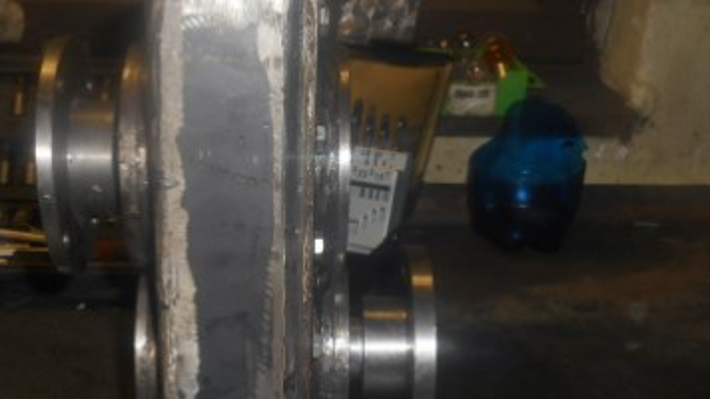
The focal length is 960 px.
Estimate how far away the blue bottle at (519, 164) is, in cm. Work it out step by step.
Edge pixels: (528, 95), (528, 250)
True size ≈ 10.7 cm
Size in pixels = 250 - 95 = 155 px
Distance from the camera = focal length · true size / size in pixels = 960 · 10.7 / 155 = 66.3 cm
